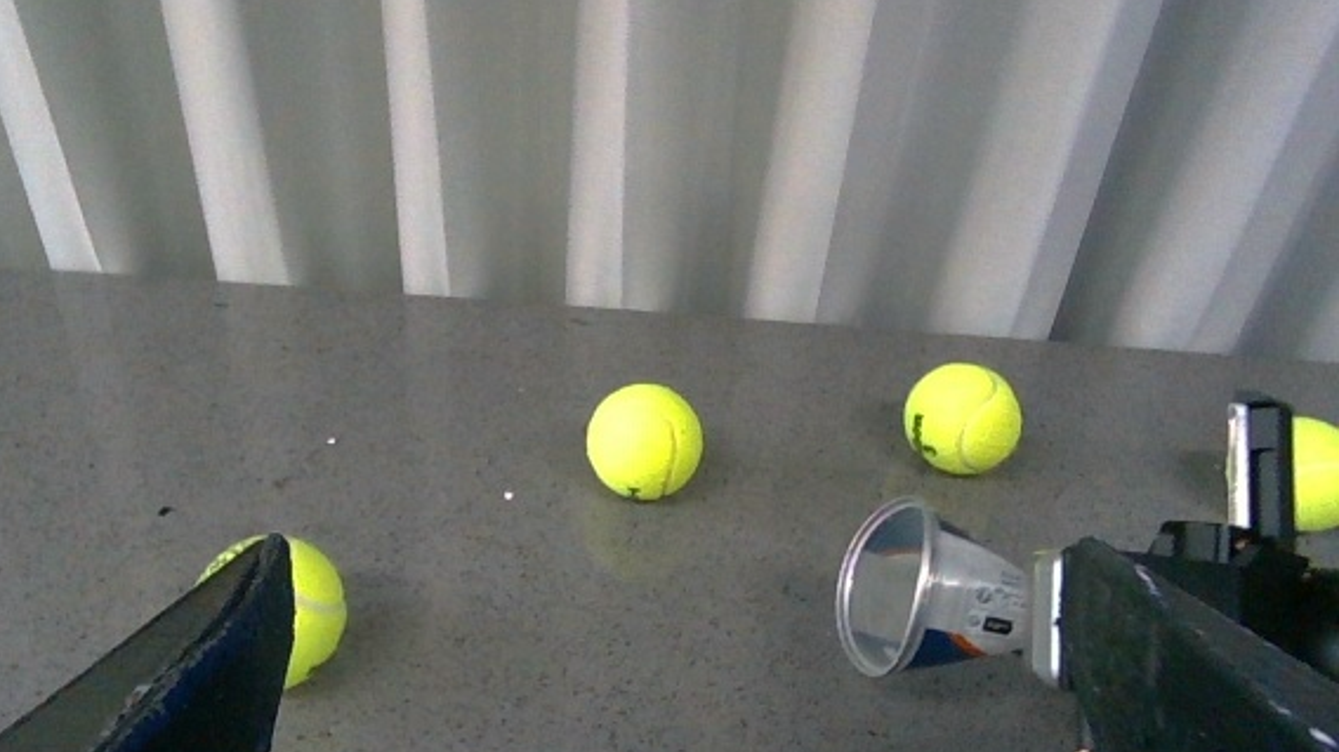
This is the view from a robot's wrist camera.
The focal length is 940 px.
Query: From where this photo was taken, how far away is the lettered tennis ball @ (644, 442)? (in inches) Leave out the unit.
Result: 20.8
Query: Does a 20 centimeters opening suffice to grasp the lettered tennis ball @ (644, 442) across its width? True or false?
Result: True
